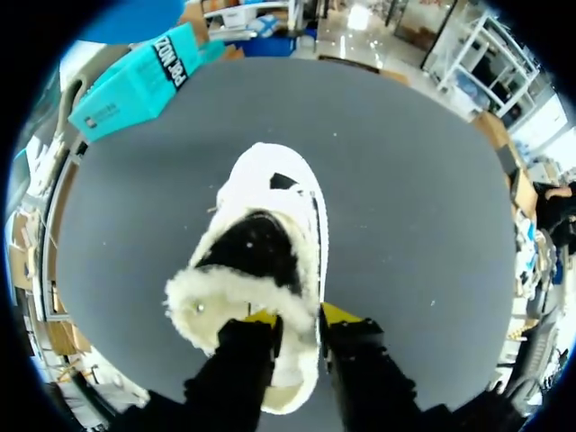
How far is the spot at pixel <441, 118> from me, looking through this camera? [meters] Its depth is about 0.270 m.
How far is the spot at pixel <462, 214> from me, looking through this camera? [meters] Its depth is about 0.216 m.
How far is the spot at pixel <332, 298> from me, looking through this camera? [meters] Its depth is about 0.185 m.
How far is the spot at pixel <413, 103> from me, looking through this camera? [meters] Its depth is about 0.270 m.
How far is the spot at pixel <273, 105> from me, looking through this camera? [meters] Its depth is about 0.243 m.
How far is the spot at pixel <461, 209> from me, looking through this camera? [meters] Its depth is about 0.219 m.
